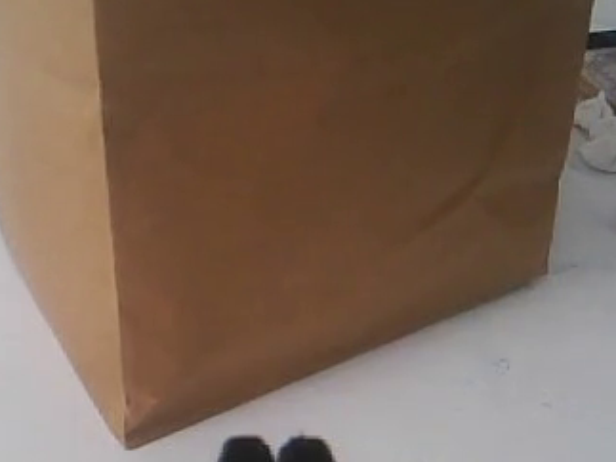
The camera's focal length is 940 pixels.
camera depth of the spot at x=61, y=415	13.4 inches.
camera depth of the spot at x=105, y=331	12.4 inches.
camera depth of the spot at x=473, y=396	14.4 inches.
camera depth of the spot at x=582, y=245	18.1 inches.
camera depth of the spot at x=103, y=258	11.5 inches.
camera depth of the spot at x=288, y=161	12.0 inches.
